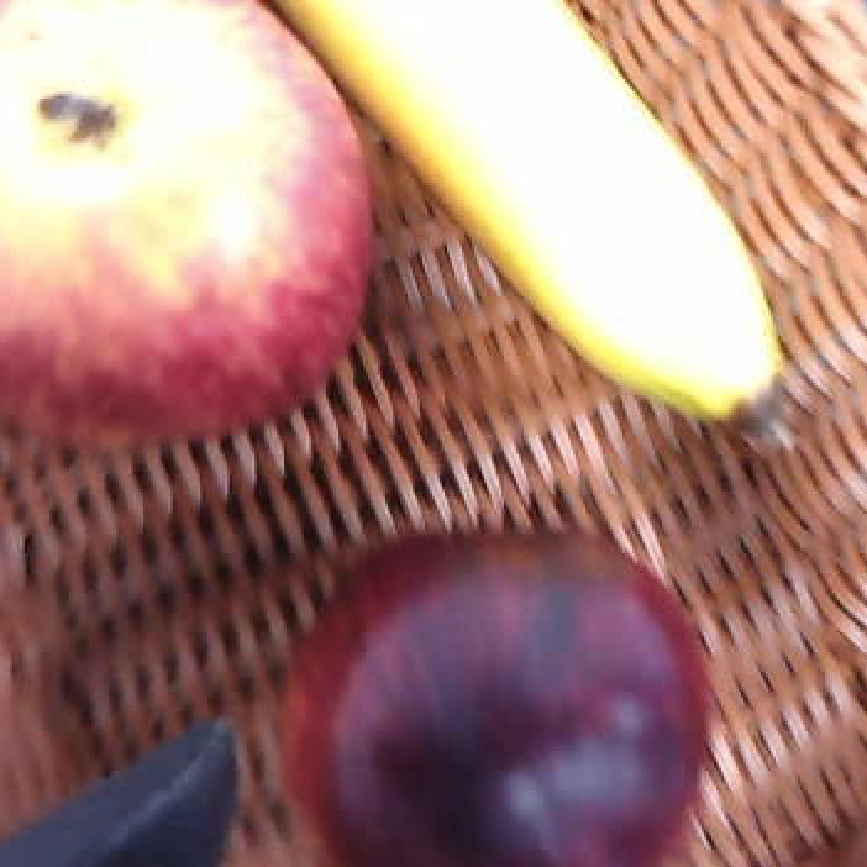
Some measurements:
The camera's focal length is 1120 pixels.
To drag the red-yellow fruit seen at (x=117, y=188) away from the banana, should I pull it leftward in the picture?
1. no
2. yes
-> 2. yes
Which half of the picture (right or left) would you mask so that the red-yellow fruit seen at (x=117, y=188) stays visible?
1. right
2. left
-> 1. right
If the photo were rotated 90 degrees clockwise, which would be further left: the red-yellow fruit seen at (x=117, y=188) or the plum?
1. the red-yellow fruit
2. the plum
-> 2. the plum
